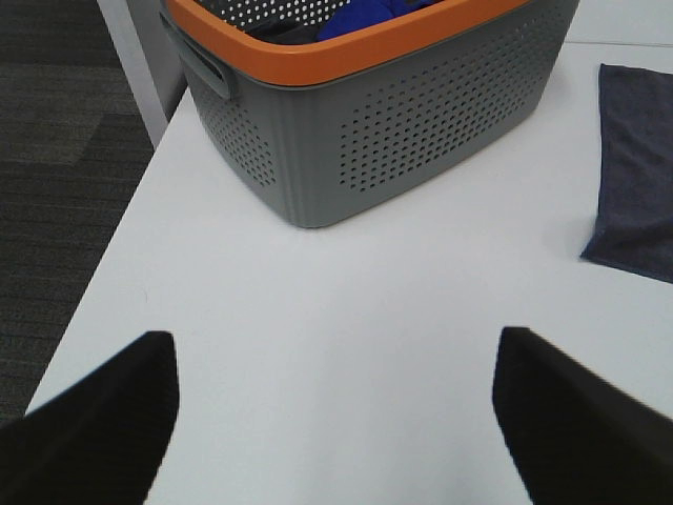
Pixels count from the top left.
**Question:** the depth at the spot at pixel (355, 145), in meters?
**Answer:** Roughly 0.410 meters.

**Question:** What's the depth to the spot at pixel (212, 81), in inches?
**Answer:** Approximately 16.0 inches.

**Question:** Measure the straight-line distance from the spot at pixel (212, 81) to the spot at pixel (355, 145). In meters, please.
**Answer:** They're about 0.122 meters apart.

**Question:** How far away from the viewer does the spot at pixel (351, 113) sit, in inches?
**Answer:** Approximately 15.0 inches.

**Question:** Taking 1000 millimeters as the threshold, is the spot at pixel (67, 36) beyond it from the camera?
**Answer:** yes

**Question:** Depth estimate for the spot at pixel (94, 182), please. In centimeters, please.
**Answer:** 154.4 centimeters, roughly.

